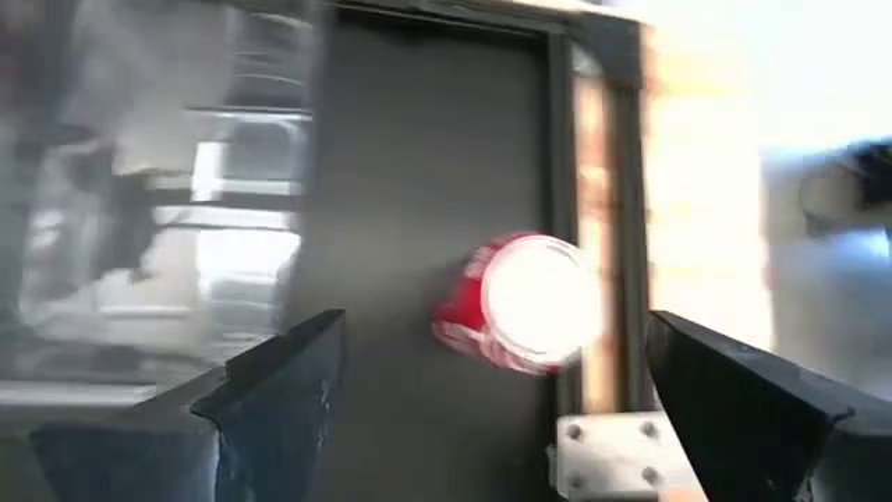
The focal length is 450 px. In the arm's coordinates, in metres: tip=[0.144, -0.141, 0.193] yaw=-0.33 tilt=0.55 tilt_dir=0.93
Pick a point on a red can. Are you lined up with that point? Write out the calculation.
Red can: pixel (523, 303)
Where the gripper would land: (412, 330)
Offset right in the image ≈ 0.033 m
Offset up in the image ≈ 0.011 m
Image right, in the arm's axes = (cos(yaw), sin(yaw)) = (cos(-0.33), sin(-0.33)) = (0.946, -0.324)
Image up, in the arm's axes = (-sin(yaw), cos(yaw)) = (0.324, 0.946)
Move = offset right · image right + offset up · image up = 0.033 · (0.946, -0.324) + 0.011 · (0.324, 0.946) = (0.035, 0.000) m
New position = tip + move = (0.144, -0.141) + (0.035, 0.000) = (0.179, -0.141) m
Distance to move = √(0.035² + 0.000²) = 0.035 m
Lined up (within 0.02 m)? 0.035 ≥ 0.02, so no
